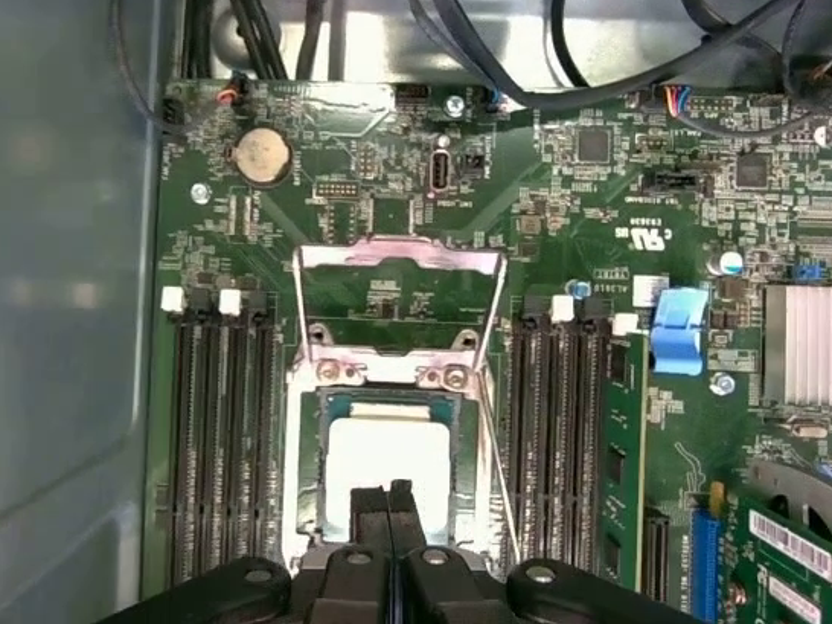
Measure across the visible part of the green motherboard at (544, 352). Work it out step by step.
Real size: about 23.2 cm
Endpoints: (154, 335), (801, 364)
Apparent size = sqrt((801 - 154)^2 + (364 - 335)^2) = 648 px
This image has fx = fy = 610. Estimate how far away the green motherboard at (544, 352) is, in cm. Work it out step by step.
Distance = focal length * real size / apparent size = 610 * 23.2 / 648 = 21.8 cm
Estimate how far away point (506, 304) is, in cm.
22.2
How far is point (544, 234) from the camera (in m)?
0.223
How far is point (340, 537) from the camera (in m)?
0.209
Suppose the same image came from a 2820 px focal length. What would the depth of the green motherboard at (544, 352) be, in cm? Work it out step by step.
Distance = focal length * real size / apparent size = 2820 * 23.2 / 648 = 101.0 cm
